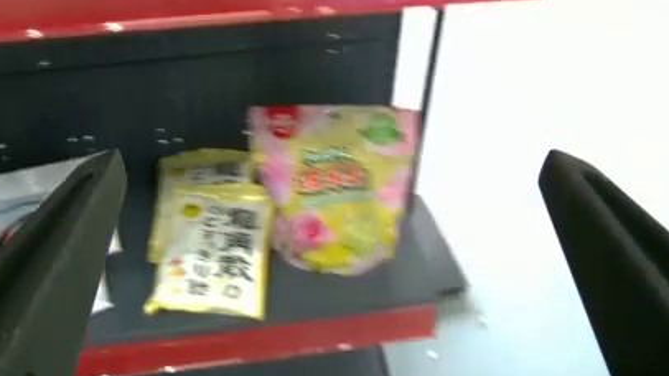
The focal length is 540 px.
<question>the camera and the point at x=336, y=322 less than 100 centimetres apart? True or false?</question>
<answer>true</answer>
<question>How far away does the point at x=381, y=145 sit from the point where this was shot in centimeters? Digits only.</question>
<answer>57.0</answer>
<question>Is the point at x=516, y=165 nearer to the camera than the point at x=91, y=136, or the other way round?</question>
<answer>point at x=91, y=136</answer>
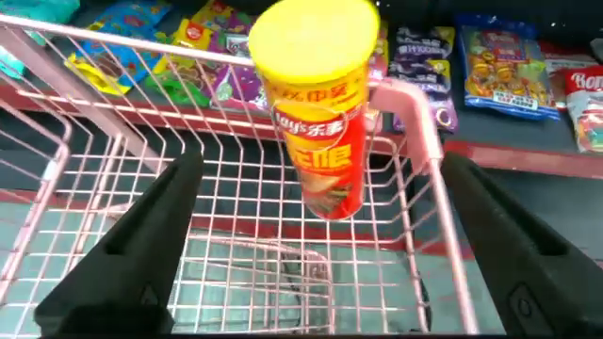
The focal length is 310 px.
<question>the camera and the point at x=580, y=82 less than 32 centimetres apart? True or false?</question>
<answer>false</answer>
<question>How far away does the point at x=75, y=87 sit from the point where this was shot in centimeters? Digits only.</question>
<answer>34.0</answer>
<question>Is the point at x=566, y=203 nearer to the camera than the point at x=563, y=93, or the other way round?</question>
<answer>point at x=563, y=93</answer>
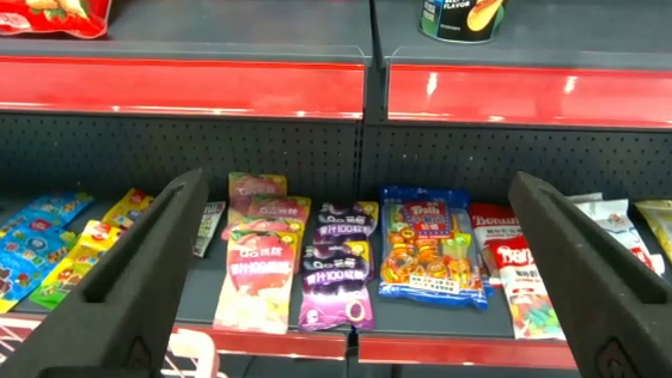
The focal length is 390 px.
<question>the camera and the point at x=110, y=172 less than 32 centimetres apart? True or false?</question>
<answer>false</answer>
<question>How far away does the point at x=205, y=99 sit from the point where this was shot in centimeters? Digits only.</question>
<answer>29.0</answer>
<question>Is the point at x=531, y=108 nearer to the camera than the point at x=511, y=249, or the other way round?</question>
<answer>point at x=531, y=108</answer>
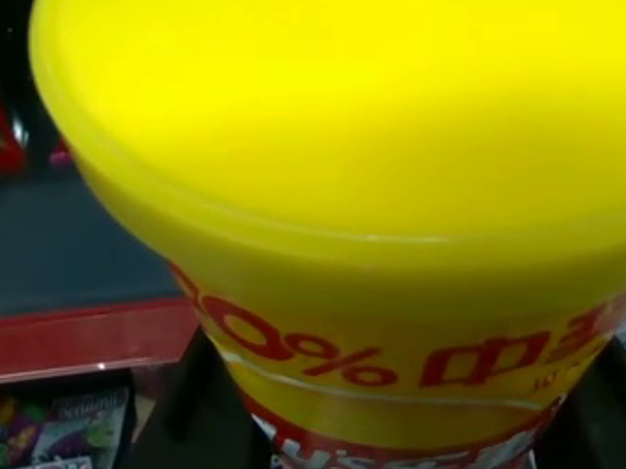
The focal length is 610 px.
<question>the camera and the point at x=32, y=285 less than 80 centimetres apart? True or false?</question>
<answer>true</answer>
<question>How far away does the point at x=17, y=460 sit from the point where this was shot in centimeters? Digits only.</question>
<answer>72.9</answer>
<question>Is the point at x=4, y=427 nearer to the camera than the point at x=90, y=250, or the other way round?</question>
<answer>point at x=90, y=250</answer>
